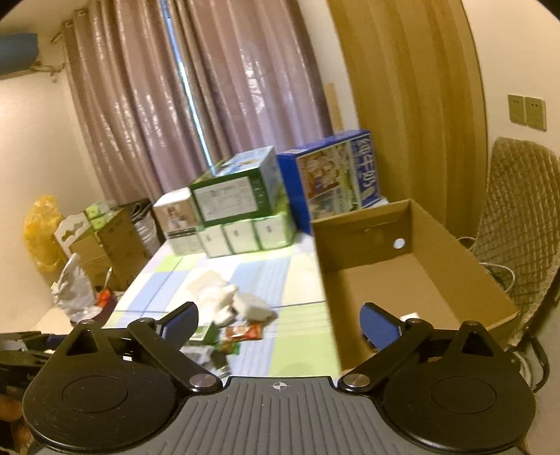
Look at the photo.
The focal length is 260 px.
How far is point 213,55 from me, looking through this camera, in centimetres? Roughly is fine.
128 cm
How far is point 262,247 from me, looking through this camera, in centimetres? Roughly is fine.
71 cm
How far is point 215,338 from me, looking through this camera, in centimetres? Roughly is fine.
47 cm
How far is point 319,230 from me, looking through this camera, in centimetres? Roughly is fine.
51 cm
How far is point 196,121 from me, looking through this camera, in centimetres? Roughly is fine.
149 cm
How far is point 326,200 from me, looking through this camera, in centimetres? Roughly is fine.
68 cm
